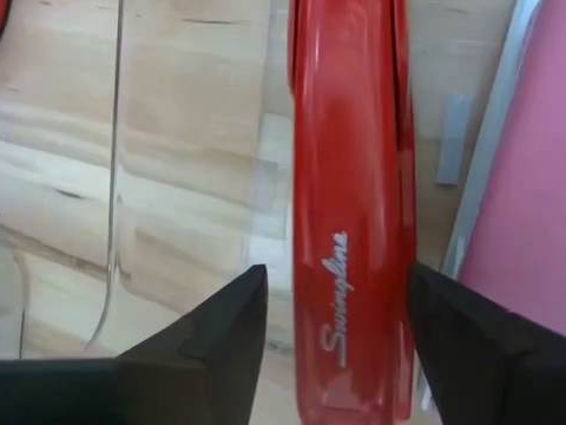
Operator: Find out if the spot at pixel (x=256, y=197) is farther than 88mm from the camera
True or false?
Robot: true
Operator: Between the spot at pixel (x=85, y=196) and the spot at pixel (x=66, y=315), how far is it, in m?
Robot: 0.082m
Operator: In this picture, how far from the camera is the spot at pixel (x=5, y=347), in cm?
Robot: 27.8cm
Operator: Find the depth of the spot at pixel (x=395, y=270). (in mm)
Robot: 122mm
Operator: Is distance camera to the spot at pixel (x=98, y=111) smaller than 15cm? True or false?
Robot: false
